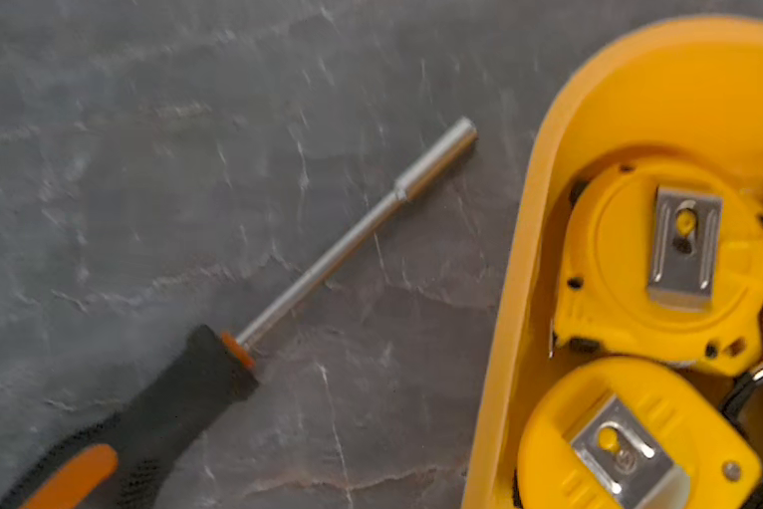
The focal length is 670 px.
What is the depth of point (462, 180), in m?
0.234
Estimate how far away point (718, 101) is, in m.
0.191
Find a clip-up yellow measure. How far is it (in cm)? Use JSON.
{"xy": [635, 461], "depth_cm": 17.9}
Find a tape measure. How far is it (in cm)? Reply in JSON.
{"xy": [668, 262], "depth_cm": 19.3}
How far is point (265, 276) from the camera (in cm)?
22.3
